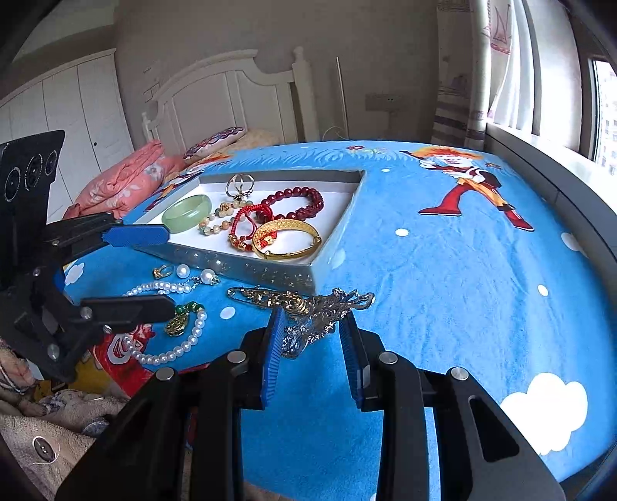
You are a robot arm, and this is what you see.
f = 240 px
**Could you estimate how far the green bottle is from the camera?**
Not in frame

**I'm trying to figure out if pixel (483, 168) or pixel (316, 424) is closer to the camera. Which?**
Pixel (316, 424)

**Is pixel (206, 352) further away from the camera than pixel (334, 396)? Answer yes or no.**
Yes

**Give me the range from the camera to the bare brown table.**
Not in view

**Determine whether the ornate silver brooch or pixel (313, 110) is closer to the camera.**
The ornate silver brooch

